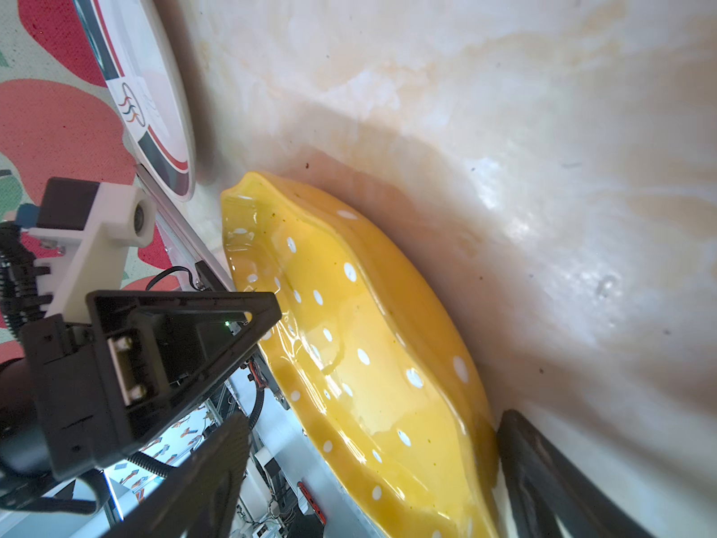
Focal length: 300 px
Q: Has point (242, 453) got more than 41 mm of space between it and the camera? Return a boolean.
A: true
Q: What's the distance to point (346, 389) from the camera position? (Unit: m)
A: roughly 0.18 m
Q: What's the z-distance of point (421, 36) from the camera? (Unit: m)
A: roughly 0.07 m
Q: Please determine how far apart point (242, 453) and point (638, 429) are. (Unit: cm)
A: roughly 11 cm
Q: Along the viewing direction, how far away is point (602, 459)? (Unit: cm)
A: roughly 9 cm
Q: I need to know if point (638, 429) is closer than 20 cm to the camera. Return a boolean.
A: true
